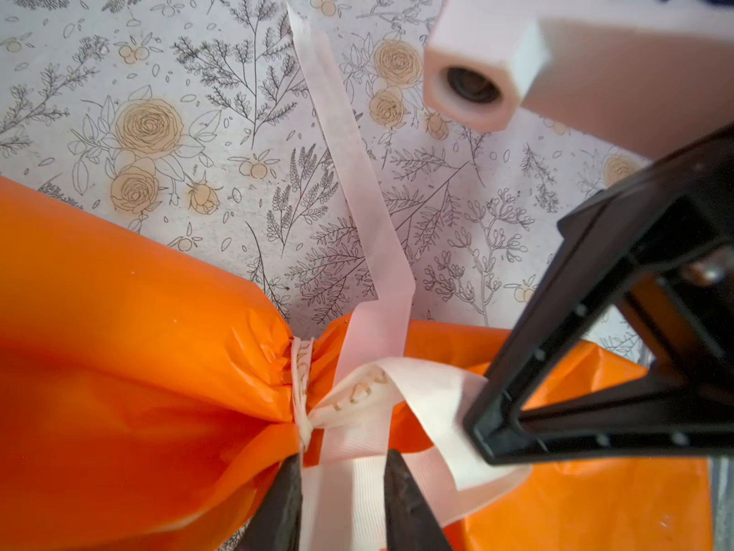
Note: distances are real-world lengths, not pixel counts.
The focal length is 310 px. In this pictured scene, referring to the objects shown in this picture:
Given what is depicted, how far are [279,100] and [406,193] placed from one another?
107 mm

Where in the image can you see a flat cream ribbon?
[347, 472]

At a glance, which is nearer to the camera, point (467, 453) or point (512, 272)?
point (467, 453)

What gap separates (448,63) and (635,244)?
0.220 feet

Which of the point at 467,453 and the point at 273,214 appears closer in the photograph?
the point at 467,453

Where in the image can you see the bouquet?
(85, 357)

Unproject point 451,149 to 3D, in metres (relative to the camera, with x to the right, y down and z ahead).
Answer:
(0.062, -0.087, 0.238)

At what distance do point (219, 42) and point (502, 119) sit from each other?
21.1 centimetres

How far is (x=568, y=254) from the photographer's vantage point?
102mm

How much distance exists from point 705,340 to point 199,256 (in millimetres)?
209

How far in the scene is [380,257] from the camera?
0.206m

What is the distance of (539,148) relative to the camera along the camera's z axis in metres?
0.258

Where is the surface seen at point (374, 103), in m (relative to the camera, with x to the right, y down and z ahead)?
(0.004, -0.118, 0.232)

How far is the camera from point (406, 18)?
0.842 ft

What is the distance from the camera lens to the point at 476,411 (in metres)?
0.095

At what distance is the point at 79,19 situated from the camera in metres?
0.195

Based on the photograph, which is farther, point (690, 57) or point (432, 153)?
point (432, 153)

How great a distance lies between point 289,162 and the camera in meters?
0.206

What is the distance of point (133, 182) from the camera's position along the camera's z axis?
0.591ft
